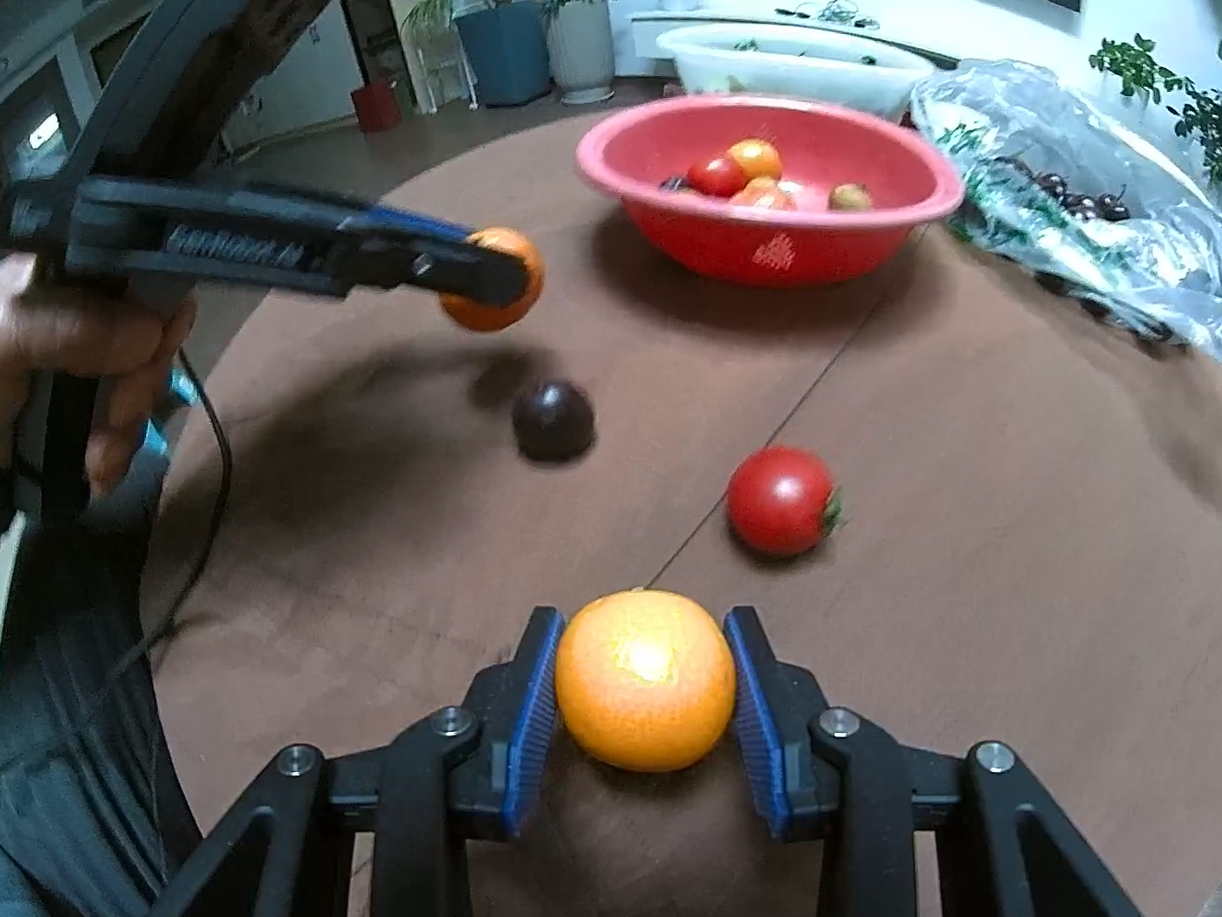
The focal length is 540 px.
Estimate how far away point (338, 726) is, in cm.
13.7
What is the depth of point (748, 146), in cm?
27.1
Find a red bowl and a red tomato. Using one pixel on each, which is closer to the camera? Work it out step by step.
Red bowl: at (826, 146), depth ≈ 27.5 cm
Red tomato: at (782, 497), depth ≈ 14.6 cm
Compare the depths: 14.6 < 27.5
Answer: red tomato
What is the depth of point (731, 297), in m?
0.236
